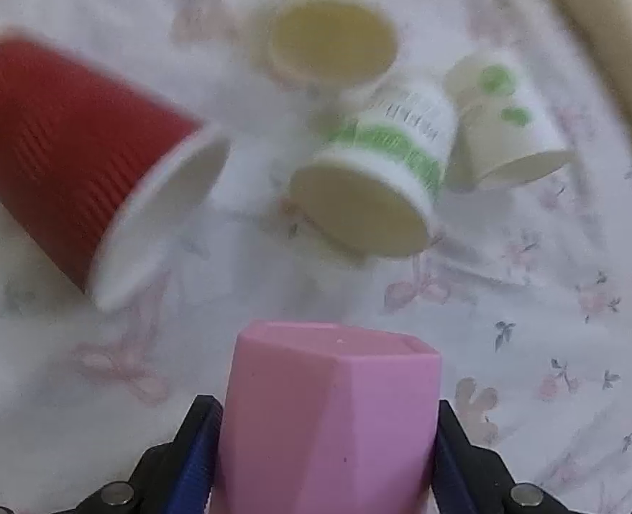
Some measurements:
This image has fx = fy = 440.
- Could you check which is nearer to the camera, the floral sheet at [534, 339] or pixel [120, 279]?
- Pixel [120, 279].
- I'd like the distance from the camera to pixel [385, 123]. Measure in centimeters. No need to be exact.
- 20 centimeters.
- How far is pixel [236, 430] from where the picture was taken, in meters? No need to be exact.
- 0.10 meters.
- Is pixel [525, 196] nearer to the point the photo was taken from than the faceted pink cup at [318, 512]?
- No.
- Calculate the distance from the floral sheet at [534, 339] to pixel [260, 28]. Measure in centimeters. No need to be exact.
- 27 centimeters.
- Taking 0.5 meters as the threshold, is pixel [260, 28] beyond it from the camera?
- No.
